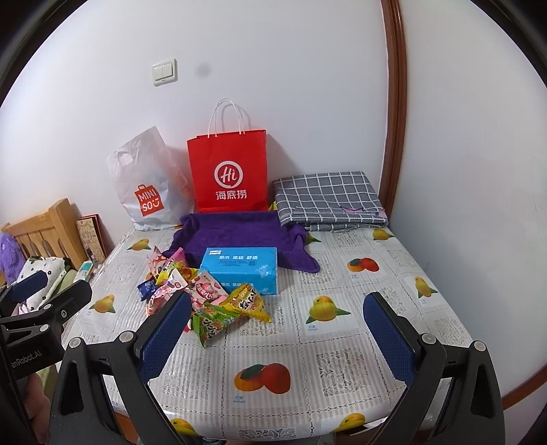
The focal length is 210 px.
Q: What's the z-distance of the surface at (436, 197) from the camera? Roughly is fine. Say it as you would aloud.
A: Fifty-one centimetres.
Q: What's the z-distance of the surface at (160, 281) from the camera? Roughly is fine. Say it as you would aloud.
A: Thirty-nine centimetres.
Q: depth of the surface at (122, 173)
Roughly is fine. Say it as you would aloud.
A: Forty-nine centimetres.
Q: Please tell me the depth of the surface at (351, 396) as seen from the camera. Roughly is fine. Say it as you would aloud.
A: Twenty-three centimetres.
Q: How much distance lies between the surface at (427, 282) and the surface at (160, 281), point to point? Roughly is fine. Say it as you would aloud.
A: Sixty centimetres.
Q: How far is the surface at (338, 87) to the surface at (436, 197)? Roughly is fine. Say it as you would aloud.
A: Forty-seven centimetres.
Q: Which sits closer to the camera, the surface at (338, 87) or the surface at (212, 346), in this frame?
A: The surface at (212, 346).
